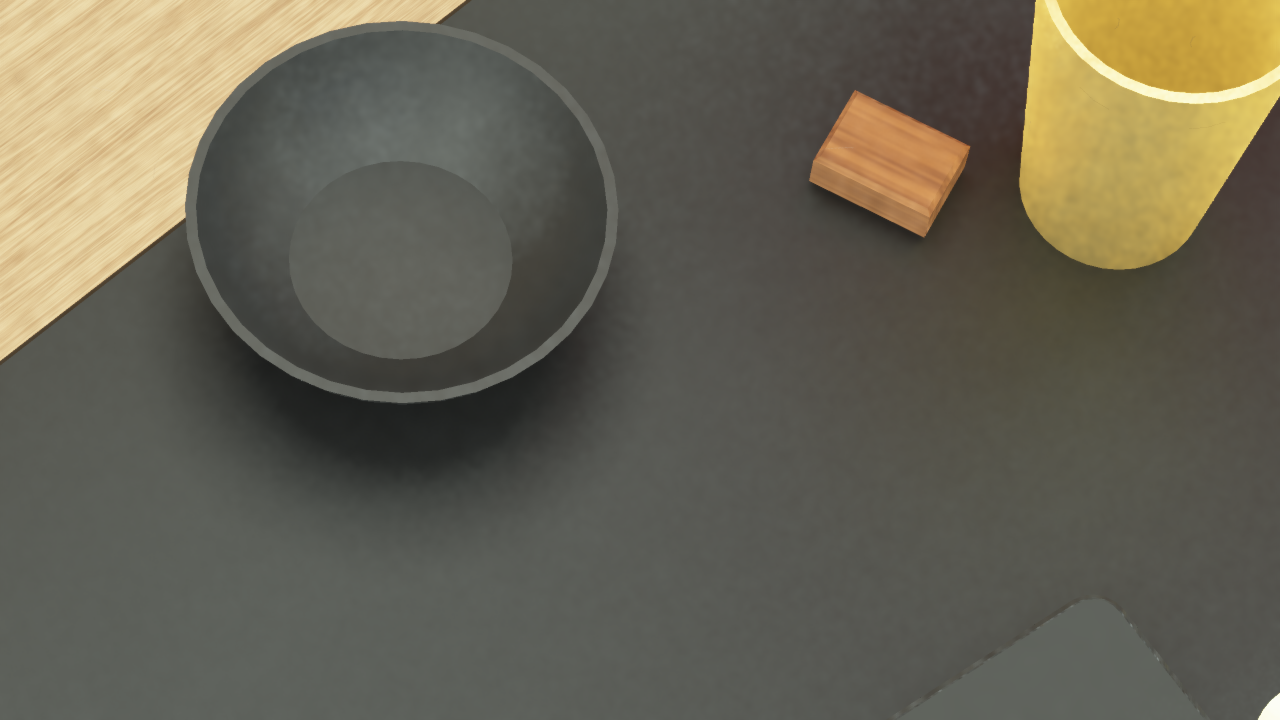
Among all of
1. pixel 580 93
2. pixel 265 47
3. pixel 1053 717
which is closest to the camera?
pixel 1053 717

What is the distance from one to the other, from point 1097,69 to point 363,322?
0.22 metres

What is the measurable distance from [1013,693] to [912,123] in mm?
170

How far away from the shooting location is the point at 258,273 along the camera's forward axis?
115.9cm

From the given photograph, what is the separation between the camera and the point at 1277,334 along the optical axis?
1183 mm

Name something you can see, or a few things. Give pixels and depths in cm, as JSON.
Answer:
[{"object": "bowl", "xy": [401, 212], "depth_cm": 117.8}]

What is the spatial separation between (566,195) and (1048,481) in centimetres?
15.4

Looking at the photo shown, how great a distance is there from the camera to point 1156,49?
1.18m

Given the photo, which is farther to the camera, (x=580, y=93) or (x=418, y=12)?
(x=418, y=12)

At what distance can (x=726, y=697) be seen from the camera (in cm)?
112.5

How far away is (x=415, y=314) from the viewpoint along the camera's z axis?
1.16m

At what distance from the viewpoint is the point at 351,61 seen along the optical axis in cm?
117.3

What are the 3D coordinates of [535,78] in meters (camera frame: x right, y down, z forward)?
(-0.029, -0.077, 1.166)

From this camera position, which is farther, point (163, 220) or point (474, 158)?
point (163, 220)

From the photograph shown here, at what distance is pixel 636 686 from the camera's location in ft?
3.69

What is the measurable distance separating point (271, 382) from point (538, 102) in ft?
0.35

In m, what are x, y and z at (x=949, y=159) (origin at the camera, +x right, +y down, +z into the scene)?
(0.087, -0.056, 1.184)

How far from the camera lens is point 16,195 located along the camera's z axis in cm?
158.3
